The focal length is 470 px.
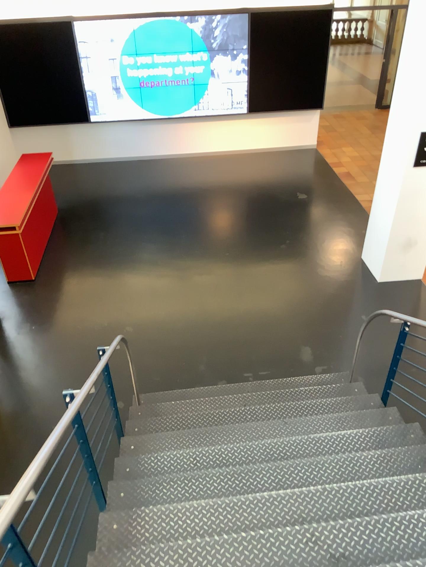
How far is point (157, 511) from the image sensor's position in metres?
2.56

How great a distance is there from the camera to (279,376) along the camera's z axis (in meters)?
4.95

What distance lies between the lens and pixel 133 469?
10.1 feet

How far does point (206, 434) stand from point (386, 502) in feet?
4.71

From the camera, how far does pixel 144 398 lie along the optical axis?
181 inches

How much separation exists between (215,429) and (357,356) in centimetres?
154

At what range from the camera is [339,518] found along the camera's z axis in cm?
243

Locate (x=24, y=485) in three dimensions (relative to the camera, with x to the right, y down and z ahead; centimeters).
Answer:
(-60, 66, 149)

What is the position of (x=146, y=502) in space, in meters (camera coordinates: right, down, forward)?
(-0.37, 1.28, 2.67)

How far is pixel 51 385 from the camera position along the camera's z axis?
192 inches

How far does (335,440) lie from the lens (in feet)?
10.7

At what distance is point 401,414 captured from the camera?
358 centimetres

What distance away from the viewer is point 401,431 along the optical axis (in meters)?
3.28

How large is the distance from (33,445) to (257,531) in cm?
292

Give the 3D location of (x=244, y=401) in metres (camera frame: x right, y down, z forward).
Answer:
(0.29, 1.12, 4.25)
